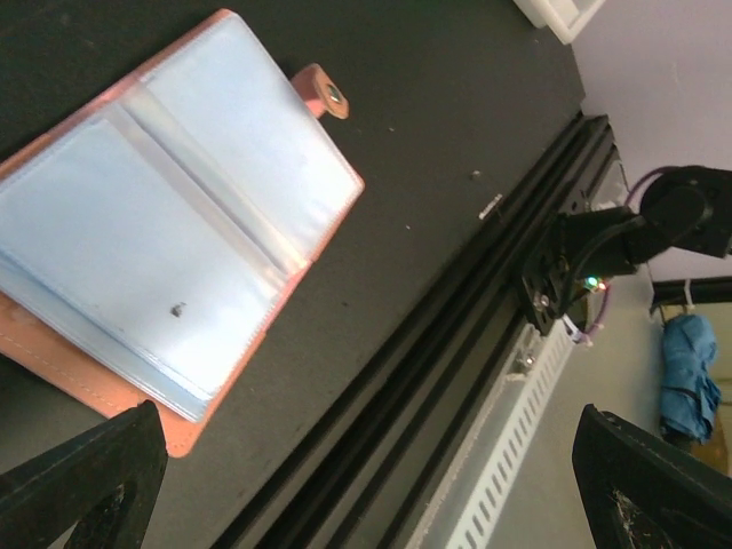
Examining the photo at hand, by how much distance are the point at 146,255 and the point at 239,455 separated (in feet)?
0.29

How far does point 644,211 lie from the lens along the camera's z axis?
1.143 ft

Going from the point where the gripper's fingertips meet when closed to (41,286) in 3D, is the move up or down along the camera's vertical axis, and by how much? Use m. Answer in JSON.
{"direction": "up", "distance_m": 0.031}

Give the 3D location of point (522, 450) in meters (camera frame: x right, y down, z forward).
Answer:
(0.119, 0.132, 0.344)

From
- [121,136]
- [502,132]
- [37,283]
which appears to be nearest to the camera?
[37,283]

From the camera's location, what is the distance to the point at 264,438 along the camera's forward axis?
19.0 cm

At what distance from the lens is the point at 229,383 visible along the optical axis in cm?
17.6

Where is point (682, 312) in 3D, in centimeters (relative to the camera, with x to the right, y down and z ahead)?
(50.9, 5.5, 71.5)

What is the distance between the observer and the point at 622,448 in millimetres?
76

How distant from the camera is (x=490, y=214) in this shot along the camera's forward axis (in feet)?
1.16

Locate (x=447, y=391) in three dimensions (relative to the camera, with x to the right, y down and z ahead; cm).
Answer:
(5.1, 7.2, 28.4)

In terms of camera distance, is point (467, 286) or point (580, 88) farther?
point (580, 88)

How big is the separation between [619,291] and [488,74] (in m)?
0.35

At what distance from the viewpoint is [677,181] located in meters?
0.34

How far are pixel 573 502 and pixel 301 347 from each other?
0.34 m

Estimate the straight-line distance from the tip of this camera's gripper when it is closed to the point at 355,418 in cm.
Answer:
14.4

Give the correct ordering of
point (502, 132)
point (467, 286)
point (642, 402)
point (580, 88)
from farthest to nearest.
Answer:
point (642, 402)
point (580, 88)
point (502, 132)
point (467, 286)

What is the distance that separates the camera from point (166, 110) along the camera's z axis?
0.537ft

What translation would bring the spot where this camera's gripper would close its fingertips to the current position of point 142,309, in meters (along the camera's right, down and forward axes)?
(-0.077, -0.023, 0.055)

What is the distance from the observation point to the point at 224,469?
0.18 metres

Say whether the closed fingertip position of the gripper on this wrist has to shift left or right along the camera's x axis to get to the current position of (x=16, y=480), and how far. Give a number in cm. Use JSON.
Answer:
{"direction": "left", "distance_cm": 5.1}

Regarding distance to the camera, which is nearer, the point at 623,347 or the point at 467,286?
the point at 467,286

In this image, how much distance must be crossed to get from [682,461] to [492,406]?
0.852ft

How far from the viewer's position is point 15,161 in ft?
0.44

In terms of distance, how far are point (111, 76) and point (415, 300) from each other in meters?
0.19

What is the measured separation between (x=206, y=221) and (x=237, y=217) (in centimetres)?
1.4

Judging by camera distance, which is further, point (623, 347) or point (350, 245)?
point (623, 347)
